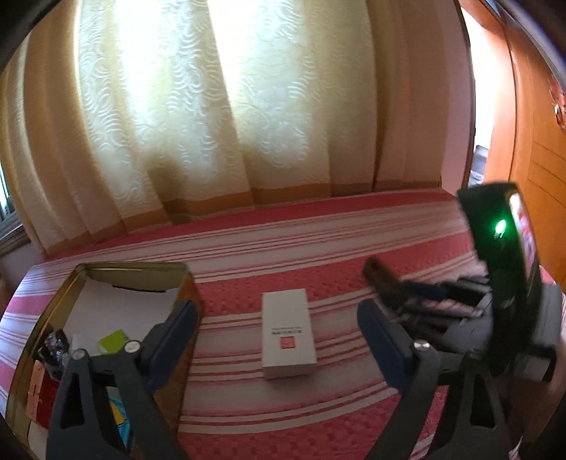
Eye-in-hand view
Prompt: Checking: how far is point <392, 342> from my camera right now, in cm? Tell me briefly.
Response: Relative to the camera, point <392, 342> sits at a depth of 7.2 centimetres.

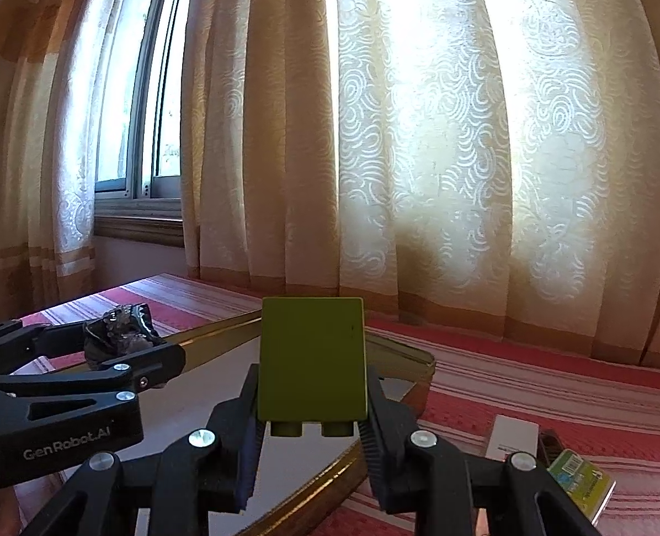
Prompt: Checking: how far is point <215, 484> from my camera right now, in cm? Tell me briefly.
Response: Relative to the camera, point <215, 484> sits at a depth of 6.2 centimetres.

